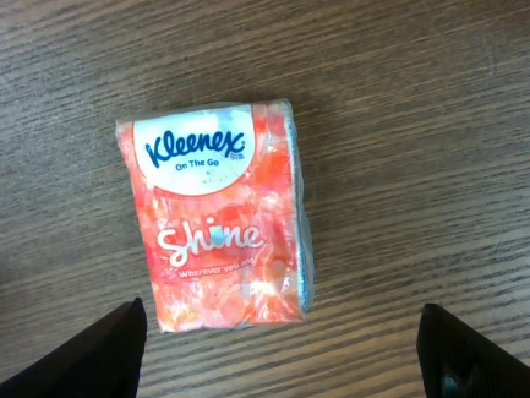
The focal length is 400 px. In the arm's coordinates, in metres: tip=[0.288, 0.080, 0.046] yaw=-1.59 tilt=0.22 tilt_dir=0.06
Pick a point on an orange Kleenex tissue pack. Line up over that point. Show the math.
Orange Kleenex tissue pack: at (219, 213)
Going straight down, the gripper lands at: (283, 262)
Error right in the image ≈ -0.020 m
Error up in the image ≈ 0.017 m
Image right, in the arm's axes = (cos(yaw), sin(yaw)) = (cos(-1.59), sin(-1.59)) = (-0.019, -1.000)
Image up, in the arm's axes = (-sin(yaw), cos(yaw)) = (1.000, -0.019)
Move = error right × image right + error up × image up = -0.020 × (-0.019, -1.000) + 0.017 × (1.000, -0.019) = (0.017, 0.020) m
Goal = tip + move = (0.288, 0.080) + (0.017, 0.020) = (0.305, 0.100) m
Length of the move = √(0.017² + 0.020²) = 0.026 m
Already lined up (within 0.02 m)? 0.026 ≥ 0.02, so no
